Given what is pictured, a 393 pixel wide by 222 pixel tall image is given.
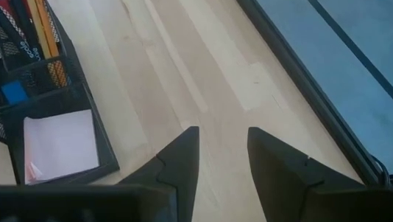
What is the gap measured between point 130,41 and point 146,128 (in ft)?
0.450

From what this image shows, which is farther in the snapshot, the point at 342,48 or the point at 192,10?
the point at 342,48

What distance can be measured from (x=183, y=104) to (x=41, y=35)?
0.177m

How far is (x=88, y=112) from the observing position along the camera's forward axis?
11.62 inches

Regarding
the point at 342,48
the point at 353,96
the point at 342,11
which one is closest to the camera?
the point at 353,96

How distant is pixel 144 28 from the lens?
0.366m

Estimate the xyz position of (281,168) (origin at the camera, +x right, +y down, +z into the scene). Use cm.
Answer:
(2.5, 1.7, 7.0)

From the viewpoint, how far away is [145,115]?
1.027 ft

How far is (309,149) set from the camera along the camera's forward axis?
32.0 centimetres

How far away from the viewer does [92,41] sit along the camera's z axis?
34.6cm

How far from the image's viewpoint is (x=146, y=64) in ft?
1.121

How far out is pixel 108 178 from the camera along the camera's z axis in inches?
10.98

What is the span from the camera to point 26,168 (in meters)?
0.255

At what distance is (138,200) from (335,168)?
34.0 cm

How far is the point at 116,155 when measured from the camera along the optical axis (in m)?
0.290

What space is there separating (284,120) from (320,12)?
1.568 meters

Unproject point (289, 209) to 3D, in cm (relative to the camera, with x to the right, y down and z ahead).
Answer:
(2.6, 2.7, 6.7)

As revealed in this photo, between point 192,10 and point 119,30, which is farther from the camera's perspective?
point 192,10

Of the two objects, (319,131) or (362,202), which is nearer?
(362,202)

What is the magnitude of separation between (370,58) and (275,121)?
5.040 ft

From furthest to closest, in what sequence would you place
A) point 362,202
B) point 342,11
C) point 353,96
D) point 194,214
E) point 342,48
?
point 342,11 > point 342,48 > point 353,96 > point 194,214 > point 362,202

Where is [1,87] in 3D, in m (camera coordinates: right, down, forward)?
(-0.227, -0.027, 0.281)

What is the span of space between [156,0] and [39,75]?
22.6cm
